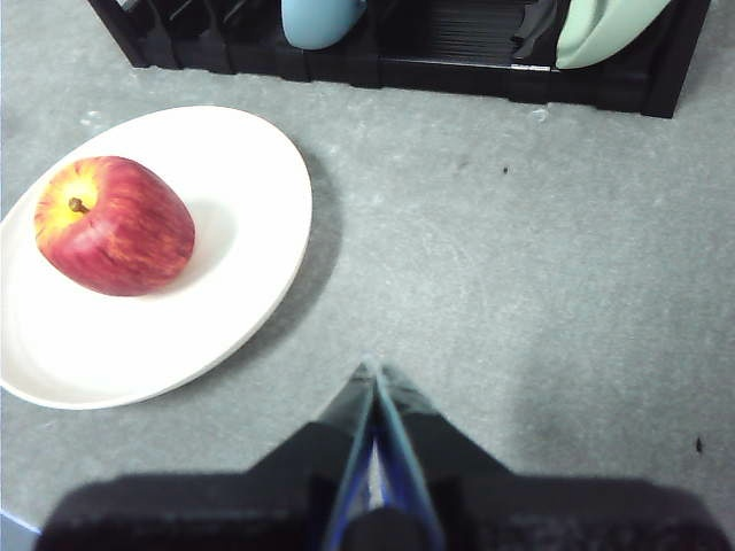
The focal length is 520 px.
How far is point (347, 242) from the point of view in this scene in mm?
292

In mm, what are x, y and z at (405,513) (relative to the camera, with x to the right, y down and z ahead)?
(4, 34, 73)

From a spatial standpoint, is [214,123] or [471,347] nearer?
[471,347]

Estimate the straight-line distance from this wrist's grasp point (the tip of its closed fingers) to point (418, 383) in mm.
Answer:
112

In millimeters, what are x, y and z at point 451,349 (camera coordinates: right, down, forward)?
(36, 36, 246)

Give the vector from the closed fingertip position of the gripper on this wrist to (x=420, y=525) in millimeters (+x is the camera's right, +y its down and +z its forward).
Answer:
(6, 10, -60)

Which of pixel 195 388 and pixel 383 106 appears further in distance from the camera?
pixel 383 106

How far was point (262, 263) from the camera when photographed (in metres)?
0.28

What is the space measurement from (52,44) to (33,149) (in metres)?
0.14

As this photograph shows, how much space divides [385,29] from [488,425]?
0.26 meters

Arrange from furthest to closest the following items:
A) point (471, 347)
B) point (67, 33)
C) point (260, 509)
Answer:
point (67, 33)
point (471, 347)
point (260, 509)

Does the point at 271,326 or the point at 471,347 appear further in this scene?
the point at 271,326

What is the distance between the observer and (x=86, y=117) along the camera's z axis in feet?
1.32

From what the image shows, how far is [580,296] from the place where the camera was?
0.811 ft

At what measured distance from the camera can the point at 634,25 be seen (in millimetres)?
238

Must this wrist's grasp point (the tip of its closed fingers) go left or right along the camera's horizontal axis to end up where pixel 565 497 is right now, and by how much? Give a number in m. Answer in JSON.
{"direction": "right", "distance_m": 0.020}

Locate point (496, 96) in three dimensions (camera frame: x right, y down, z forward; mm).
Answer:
(75, -111, 327)

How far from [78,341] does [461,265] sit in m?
0.21

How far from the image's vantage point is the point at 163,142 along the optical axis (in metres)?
0.34

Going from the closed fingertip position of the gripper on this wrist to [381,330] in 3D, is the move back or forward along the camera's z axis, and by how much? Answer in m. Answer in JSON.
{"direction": "forward", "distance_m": 0.125}

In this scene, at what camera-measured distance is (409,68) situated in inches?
13.13

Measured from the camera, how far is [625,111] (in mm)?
300

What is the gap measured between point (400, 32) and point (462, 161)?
115mm

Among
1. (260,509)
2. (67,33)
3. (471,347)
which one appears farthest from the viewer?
(67,33)

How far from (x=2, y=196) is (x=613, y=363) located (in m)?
0.41

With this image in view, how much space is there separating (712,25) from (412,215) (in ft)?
0.74

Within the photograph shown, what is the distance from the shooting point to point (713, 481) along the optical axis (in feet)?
0.65
